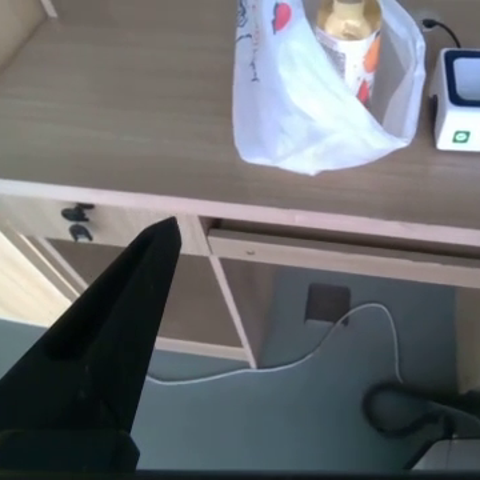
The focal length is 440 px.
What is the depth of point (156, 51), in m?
0.644
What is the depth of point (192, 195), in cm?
49.2
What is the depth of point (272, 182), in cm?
50.3
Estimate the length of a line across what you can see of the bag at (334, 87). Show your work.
True span ≈ 20.8 cm
Edge pixels: (234, 87), (422, 87)
Span in the image = 422 − 234 = 188 px
